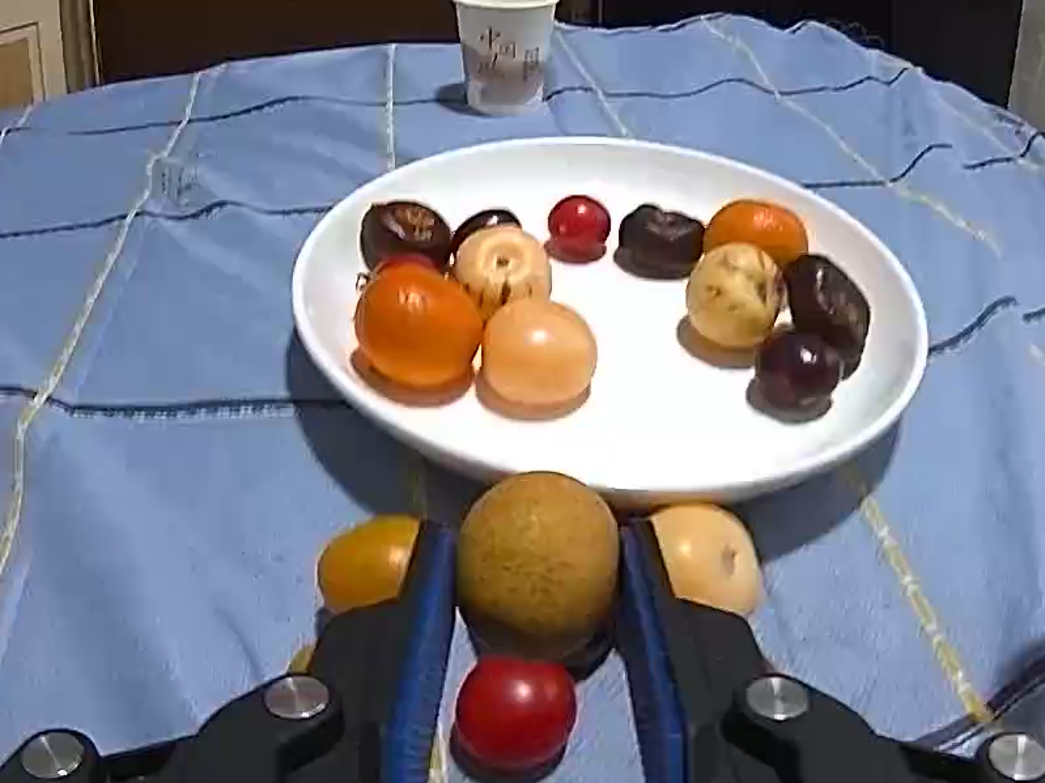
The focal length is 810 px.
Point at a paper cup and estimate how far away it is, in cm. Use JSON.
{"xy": [504, 21], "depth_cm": 49.5}
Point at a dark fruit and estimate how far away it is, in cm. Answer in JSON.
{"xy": [823, 298], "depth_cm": 30.0}
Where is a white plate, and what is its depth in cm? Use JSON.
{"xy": [663, 428], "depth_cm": 28.6}
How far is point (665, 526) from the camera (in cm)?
21.6
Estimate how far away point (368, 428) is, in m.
0.290
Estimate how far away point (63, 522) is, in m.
0.242
